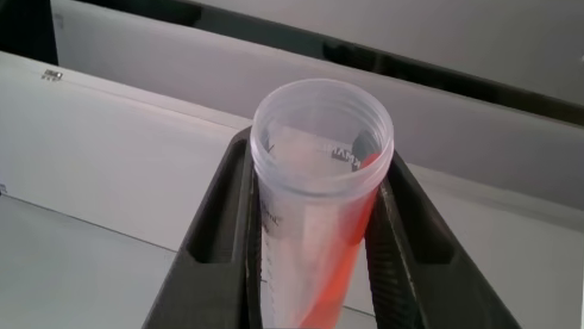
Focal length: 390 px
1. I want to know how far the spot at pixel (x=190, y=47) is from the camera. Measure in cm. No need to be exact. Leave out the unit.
103
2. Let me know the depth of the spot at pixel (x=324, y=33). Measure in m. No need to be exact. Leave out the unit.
1.39
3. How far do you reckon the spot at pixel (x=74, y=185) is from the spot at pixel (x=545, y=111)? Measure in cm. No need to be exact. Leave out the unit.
160
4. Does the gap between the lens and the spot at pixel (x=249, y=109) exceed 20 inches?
yes
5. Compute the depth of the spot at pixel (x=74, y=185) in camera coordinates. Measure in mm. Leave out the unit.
1045
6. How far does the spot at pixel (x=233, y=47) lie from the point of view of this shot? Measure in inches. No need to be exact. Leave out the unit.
40
